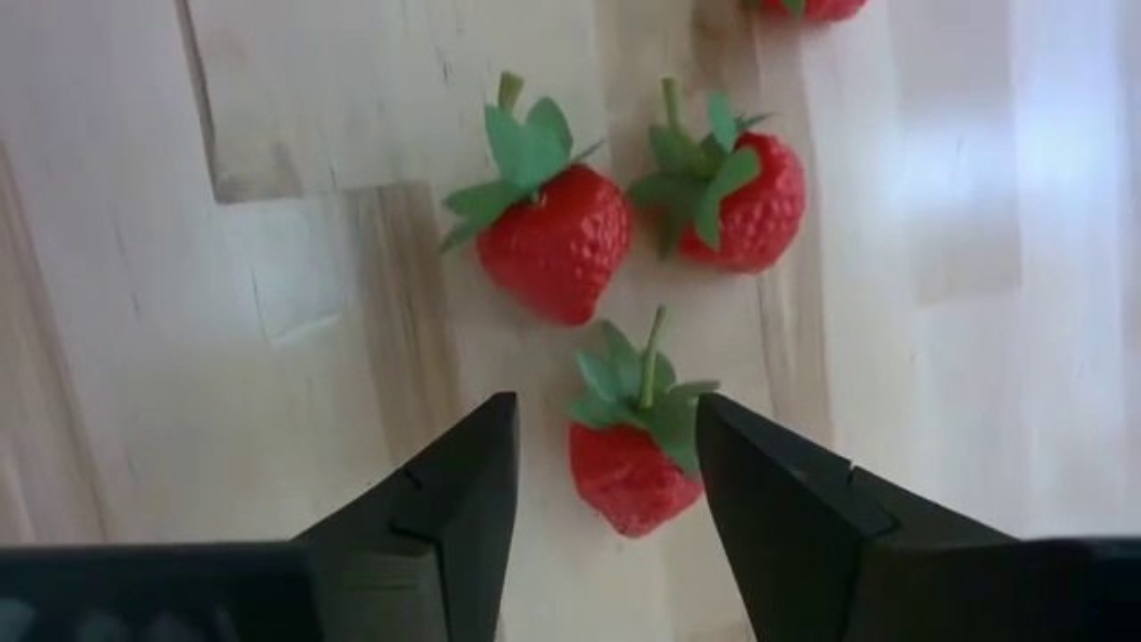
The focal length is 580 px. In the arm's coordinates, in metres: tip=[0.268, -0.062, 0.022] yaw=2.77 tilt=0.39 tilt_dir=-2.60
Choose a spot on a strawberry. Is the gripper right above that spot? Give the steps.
Strawberry: pixel (623, 453)
Going straight down, the gripper lands at: (590, 396)
Error right in the picture ≈ 0.006 m
Error up in the picture ≈ -0.012 m
Picture right, in the arm's axes = (cos(yaw), sin(yaw)) = (cos(2.77), sin(2.77)) = (-0.932, 0.363)
Picture up, in the arm's axes = (-sin(yaw), cos(yaw)) = (-0.363, -0.932)
Move = error right × picture right + error up × picture up = 0.006 × (-0.932, 0.363) + (-0.012) × (-0.363, -0.932) = (-0.001, 0.013) m
Target = tip + move = (0.268, -0.062) + (-0.001, 0.013) = (0.267, -0.049) m
Length of the move = √((-0.001)² + 0.013²) = 0.013 m
Lined up (within 0.02 m)? 0.013 < 0.02, so yes
